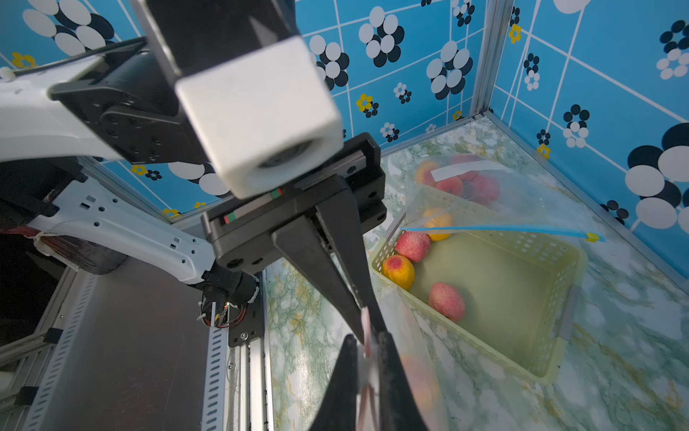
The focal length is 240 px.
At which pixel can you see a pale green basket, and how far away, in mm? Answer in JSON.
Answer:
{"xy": [552, 358], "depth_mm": 313}

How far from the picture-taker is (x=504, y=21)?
0.577m

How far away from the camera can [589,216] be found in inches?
19.65

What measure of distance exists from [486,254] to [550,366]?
8.24 inches

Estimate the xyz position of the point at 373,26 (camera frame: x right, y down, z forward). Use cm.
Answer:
(3.2, -37.7, 52.9)

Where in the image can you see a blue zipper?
(502, 228)

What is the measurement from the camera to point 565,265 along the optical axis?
1.329 feet

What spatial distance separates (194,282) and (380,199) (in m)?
0.391

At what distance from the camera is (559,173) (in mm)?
563

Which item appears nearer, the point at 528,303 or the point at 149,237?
the point at 149,237

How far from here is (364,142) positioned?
144mm

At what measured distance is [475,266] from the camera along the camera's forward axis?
0.480 metres

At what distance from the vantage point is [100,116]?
156 millimetres

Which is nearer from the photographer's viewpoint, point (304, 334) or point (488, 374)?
point (488, 374)

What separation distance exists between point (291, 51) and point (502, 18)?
747mm

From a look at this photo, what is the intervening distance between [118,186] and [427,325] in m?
0.783

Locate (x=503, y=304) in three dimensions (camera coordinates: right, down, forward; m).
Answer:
(0.260, 0.157, 0.434)

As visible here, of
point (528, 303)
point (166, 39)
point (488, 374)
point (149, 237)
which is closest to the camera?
point (166, 39)

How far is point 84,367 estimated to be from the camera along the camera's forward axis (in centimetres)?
50.1
